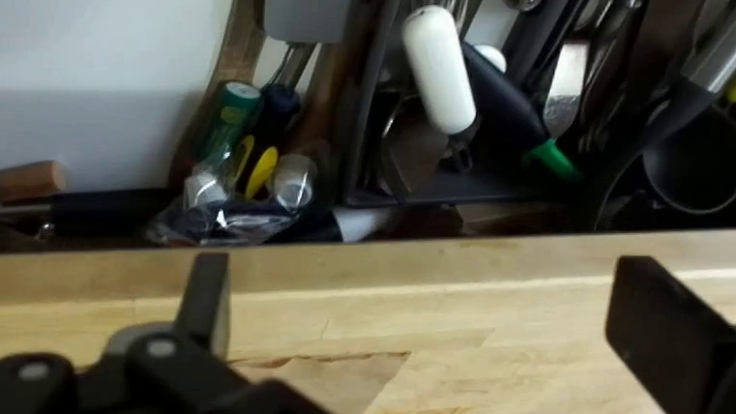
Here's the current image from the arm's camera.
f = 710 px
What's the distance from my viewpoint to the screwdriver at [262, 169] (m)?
0.484 metres
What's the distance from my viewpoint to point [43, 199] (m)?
0.480 metres
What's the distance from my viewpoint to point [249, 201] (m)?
0.483 metres
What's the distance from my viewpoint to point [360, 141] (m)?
0.452 metres
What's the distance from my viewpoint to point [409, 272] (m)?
0.320 metres
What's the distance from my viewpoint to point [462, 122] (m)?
0.459 metres
